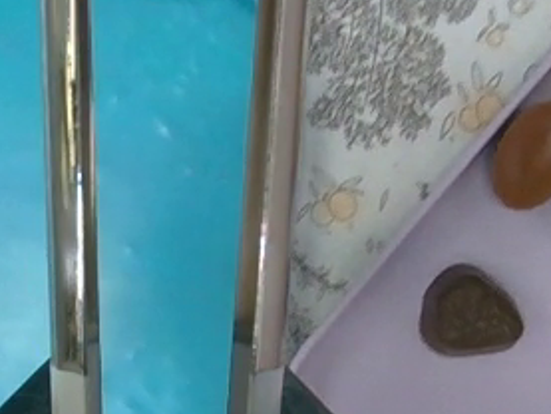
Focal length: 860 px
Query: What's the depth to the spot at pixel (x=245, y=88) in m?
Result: 0.302 metres
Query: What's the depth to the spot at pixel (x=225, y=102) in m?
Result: 0.294 metres
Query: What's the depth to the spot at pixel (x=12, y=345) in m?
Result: 0.281 metres
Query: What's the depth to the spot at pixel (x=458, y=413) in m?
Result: 0.293 metres
